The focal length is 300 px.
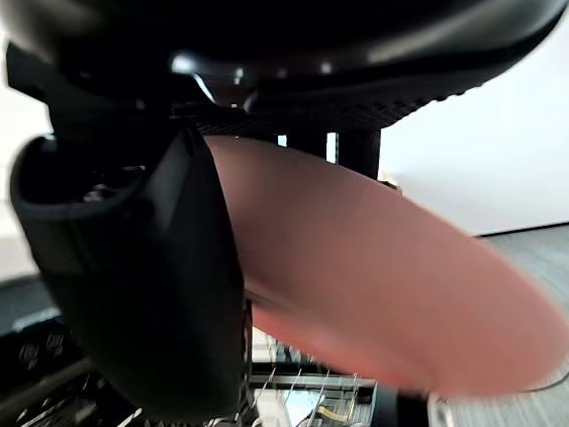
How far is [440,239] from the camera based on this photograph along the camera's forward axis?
0.070 m

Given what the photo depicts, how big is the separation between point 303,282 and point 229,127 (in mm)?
44

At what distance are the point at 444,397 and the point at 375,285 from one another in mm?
31

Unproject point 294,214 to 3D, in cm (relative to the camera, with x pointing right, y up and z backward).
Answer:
(0.2, 0.0, -7.2)

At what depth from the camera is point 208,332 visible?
60mm

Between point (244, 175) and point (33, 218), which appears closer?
point (33, 218)

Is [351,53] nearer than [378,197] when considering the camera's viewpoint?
Yes

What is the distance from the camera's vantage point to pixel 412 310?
0.069m

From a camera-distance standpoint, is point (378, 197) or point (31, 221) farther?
point (378, 197)

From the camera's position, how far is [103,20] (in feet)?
0.146

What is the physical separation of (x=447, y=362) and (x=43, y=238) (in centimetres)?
8.1

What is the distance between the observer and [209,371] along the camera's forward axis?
0.062 m

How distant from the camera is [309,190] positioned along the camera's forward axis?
0.074m

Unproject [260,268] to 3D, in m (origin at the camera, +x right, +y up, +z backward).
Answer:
(-0.006, -0.013, -0.074)

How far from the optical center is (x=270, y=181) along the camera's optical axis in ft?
0.250

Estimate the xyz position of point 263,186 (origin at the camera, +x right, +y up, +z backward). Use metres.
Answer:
(-0.005, 0.007, -0.076)

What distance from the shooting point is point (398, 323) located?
6.9 cm

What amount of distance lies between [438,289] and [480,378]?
0.022 m

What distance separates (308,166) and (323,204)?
1.1cm

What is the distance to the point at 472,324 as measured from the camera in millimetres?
68
